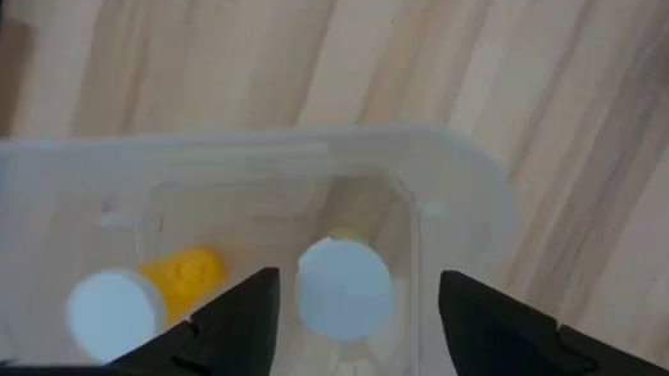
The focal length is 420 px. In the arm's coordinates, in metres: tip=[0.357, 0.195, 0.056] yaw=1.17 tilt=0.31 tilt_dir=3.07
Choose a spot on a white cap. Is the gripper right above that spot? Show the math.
White cap: at (114, 302)
Where the gripper would land: (369, 292)
Gap right in the picture ≈ -0.070 m
Gap up in the picture ≈ -0.004 m
Picture right, in the arm's axes = (cos(yaw), sin(yaw)) = (cos(1.17), sin(1.17)) = (0.390, 0.921)
Picture up, in the arm's axes = (-sin(yaw), cos(yaw)) = (-0.921, 0.390)
Move = gap right · picture right + gap up · picture up = -0.070 · (0.390, 0.921) + (-0.004) · (-0.921, 0.390) = (-0.024, -0.066) m
Target = tip + move = (0.357, 0.195) + (-0.024, -0.066) = (0.333, 0.129) m
Distance to move = √((-0.024)² + (-0.066)²) = 0.070 m
Lined up (within 0.02 m)? 0.070 ≥ 0.02, so no
